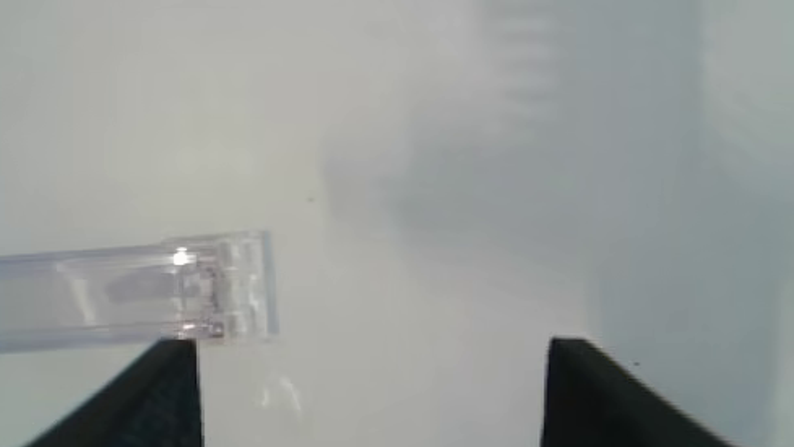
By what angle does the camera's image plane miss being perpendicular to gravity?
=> ~10 deg.
